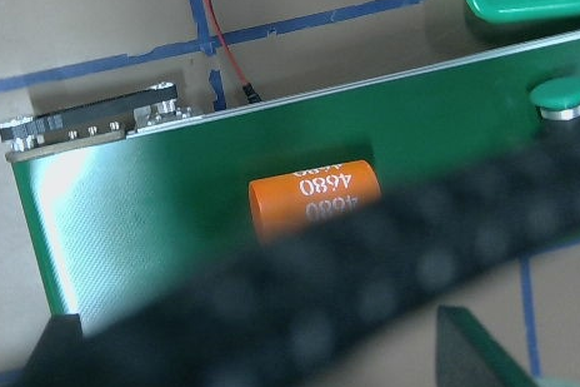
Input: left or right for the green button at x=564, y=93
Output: right
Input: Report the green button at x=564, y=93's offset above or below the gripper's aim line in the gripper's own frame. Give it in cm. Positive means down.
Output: -4.4
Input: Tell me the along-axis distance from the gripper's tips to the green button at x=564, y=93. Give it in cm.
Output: 25.8
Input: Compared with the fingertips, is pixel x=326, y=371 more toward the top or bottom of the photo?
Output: bottom
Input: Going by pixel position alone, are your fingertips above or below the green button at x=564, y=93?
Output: below
